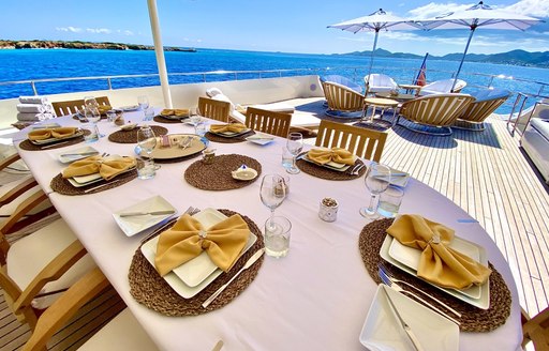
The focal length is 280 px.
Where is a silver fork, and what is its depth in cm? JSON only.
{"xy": [413, 294], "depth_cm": 59.1}
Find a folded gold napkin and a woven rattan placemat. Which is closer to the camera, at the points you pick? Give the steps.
Folded gold napkin: at (438, 253), depth ≈ 65.3 cm
Woven rattan placemat: at (464, 308), depth ≈ 56.7 cm
Compare the depths: 56.7 < 65.3
Closer: woven rattan placemat
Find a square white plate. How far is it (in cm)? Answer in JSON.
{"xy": [196, 265], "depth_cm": 63.4}
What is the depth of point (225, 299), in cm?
57.9
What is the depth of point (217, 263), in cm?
62.7
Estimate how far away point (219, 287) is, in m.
0.60
